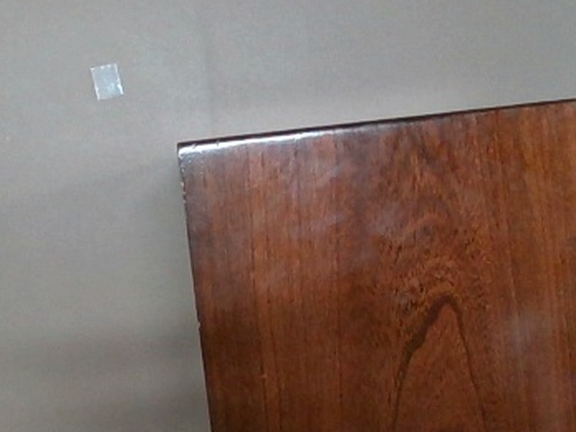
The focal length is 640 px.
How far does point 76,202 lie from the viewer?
57.8 cm

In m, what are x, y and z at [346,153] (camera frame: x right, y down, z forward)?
(0.035, -0.038, 0.403)

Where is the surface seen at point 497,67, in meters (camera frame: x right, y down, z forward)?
(0.192, -0.138, 0.638)

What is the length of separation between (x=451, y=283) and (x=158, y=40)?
0.342 metres

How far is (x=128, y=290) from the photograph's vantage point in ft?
1.934

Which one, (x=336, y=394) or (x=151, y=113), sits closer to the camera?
(x=336, y=394)

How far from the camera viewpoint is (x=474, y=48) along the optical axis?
633 mm

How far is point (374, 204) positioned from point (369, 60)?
0.251m

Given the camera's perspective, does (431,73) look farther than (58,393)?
Yes

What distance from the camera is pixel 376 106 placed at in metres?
0.621

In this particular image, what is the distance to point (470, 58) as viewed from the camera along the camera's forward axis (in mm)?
633

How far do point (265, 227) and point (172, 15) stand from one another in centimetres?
28.1

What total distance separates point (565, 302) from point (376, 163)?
152mm

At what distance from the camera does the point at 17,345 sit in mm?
574

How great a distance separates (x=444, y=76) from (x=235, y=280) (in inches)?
13.30

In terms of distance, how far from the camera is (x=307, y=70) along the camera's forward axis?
60.8 centimetres

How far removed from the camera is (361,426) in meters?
0.415

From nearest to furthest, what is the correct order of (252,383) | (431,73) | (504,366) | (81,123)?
(252,383)
(504,366)
(81,123)
(431,73)

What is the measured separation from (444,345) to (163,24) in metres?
0.371

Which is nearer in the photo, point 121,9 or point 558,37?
point 121,9

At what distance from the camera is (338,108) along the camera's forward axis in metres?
0.614

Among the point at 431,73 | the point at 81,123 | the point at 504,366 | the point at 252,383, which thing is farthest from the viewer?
the point at 431,73

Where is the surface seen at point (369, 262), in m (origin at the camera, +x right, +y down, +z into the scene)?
(0.050, 0.029, 0.410)
